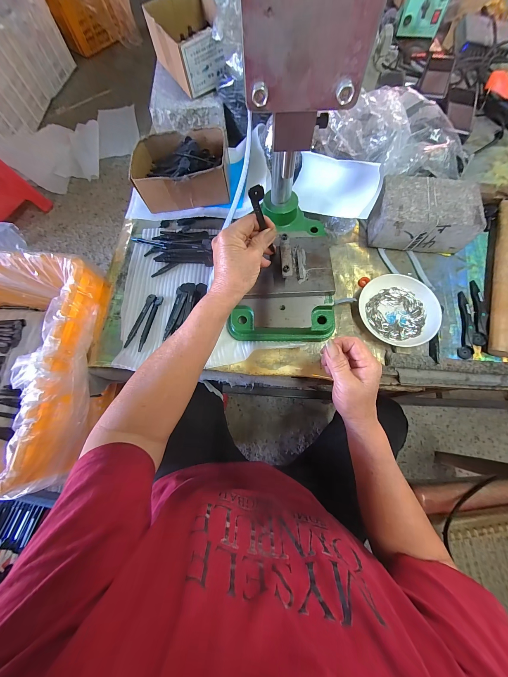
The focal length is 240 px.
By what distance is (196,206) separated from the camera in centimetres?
44.3

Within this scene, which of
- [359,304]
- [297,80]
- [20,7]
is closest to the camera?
[297,80]

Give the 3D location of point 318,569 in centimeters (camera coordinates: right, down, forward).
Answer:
(5.6, 20.1, 20.7)

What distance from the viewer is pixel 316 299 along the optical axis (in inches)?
13.71

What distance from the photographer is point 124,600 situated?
149 mm

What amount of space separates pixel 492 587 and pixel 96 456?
0.641m

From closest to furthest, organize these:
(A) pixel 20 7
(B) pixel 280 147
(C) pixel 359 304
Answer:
(B) pixel 280 147 < (C) pixel 359 304 < (A) pixel 20 7

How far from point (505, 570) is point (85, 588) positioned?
0.628m

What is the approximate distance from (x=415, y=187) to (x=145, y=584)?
569 millimetres

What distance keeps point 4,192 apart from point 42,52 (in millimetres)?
841

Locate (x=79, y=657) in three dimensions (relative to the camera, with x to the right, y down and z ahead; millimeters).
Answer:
(-87, 160, 119)

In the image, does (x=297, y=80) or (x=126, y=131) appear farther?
(x=126, y=131)

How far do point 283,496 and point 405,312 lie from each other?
1.078ft

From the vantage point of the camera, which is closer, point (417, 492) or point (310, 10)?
point (310, 10)

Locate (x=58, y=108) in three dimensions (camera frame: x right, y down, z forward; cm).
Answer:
(-100.8, -118.5, 122.5)

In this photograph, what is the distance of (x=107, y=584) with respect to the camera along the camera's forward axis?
0.153 meters

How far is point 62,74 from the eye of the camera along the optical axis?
1286mm

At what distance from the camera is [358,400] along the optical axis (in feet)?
0.871

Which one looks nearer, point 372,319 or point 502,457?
point 372,319

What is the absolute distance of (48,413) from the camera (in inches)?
13.02

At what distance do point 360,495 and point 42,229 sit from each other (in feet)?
4.968

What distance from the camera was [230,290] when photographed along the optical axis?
0.916 ft

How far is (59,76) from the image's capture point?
1.276 meters
